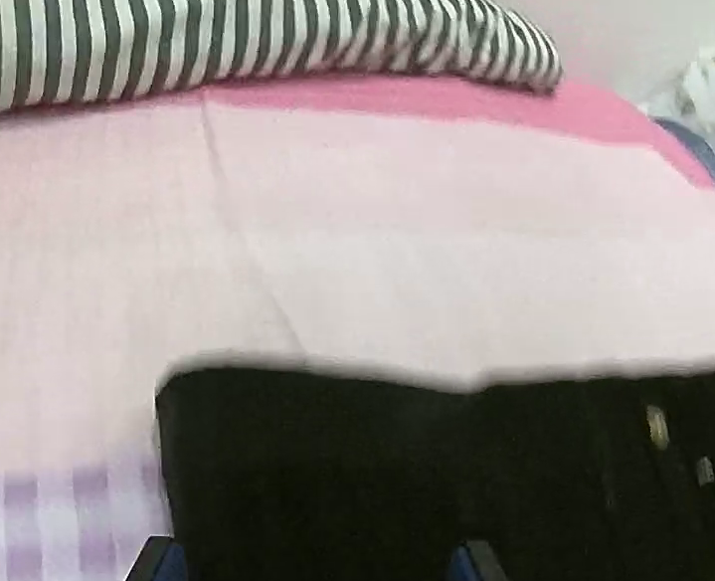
depth difference (the spot at x=583, y=62 farther than the spot at x=550, y=424):
51.8 cm
the spot at x=361, y=100 distance from the spot at x=583, y=62:
43.1 cm
the spot at x=409, y=232 distance from viewpoint:
32.8 cm
Distance (the spot at x=464, y=11, the spot at x=550, y=424):
39.0 cm
